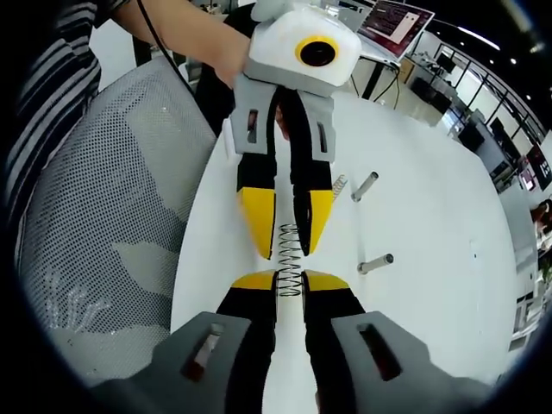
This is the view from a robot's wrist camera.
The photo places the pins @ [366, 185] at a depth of 24.5 centimeters.
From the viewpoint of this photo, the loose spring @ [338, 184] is 28.4 centimeters away.
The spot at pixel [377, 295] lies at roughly 19.4 centimeters from the camera.
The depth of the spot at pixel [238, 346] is 4.3 centimeters.
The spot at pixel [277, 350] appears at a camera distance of 14.6 centimeters.
